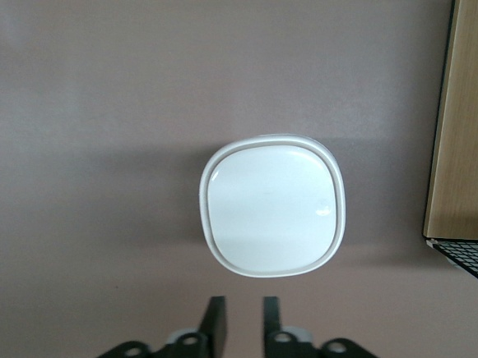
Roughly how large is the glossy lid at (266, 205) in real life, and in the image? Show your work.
True span ≈ 12.9 cm
Edge pixels: (201, 211), (344, 199)
Apparent span = √((344 − 201)² + (211 − 199)²) = 144 px
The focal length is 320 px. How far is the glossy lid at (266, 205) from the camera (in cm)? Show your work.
Depth = focal length × true span / apparent span = 320 × 12.9 / 144 = 28.7 cm
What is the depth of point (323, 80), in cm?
39.0
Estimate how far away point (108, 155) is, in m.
0.418
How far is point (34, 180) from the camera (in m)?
0.429
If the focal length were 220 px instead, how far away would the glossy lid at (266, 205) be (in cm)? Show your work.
Depth = focal length × true span / apparent span = 220 × 12.9 / 144 = 19.7 cm
